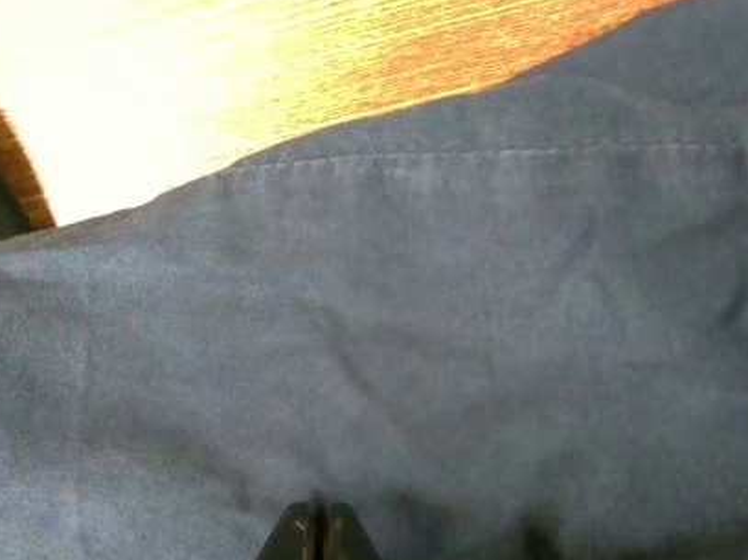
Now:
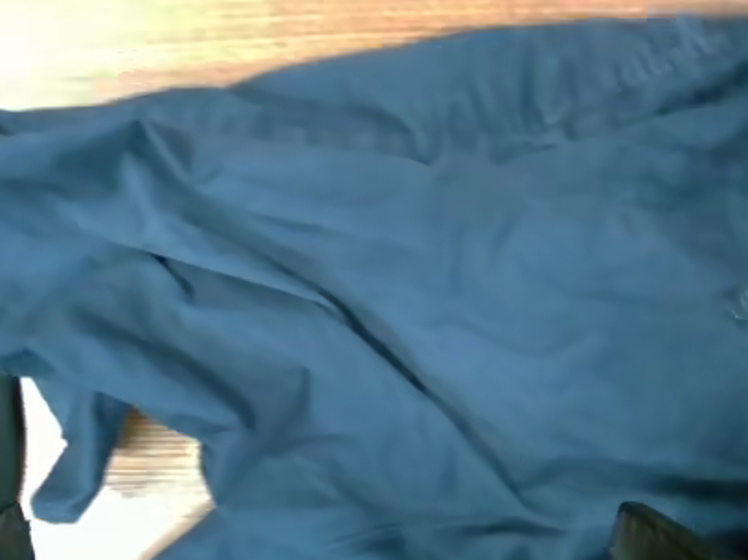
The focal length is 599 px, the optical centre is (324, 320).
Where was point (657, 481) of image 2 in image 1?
out of view
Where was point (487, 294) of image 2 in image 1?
out of view
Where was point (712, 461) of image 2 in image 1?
out of view
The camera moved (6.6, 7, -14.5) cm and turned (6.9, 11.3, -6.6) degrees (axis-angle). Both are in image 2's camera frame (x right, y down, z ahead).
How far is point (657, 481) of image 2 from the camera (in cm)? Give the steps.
Match in image 1: out of view, so can't triangulate
Estimated depth ≈ 28.0 cm
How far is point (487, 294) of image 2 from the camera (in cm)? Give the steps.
Match in image 1: out of view, so can't triangulate
Estimated depth ≈ 27.8 cm
